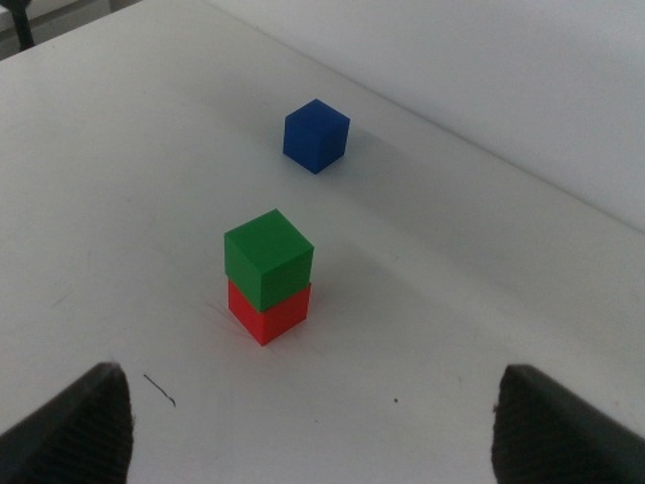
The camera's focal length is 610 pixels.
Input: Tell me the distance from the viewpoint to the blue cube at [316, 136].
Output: The blue cube at [316, 136] sits about 63.8 cm away.
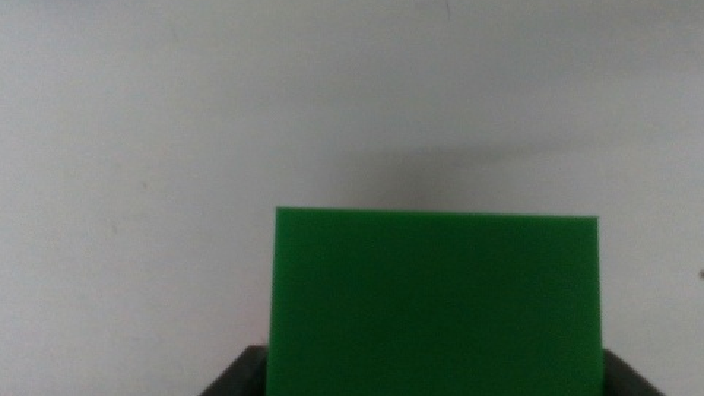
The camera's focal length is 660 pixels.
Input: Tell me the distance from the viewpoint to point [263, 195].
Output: Point [263, 195] sits about 26.1 cm away.
